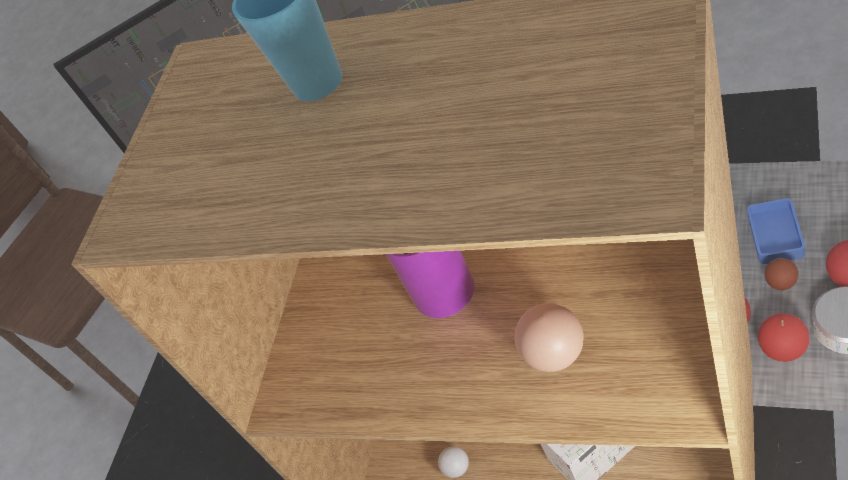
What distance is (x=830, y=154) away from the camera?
8.263 feet

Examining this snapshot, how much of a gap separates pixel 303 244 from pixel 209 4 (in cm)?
69.9

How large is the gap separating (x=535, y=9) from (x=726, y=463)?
0.638 metres

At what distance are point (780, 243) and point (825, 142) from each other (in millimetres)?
1378

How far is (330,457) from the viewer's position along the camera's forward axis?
3.951ft

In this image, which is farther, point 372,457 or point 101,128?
point 101,128

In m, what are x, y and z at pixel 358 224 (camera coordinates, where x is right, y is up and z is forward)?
(-0.049, 0.012, 0.720)

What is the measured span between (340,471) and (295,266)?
28.2 cm

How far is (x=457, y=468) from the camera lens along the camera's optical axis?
4.034 ft

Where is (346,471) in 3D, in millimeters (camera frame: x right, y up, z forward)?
(-101, -301, 1245)

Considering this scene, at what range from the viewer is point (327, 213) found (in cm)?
73.8

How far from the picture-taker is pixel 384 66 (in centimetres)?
82.7

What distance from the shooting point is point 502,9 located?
2.704ft

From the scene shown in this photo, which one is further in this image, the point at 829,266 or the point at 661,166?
the point at 829,266

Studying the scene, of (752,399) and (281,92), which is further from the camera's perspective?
(752,399)

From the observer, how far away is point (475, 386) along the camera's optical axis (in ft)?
3.170

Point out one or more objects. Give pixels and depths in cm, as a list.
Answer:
- ball (453, 462): 122.9 cm

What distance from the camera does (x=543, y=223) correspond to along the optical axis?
66.4cm
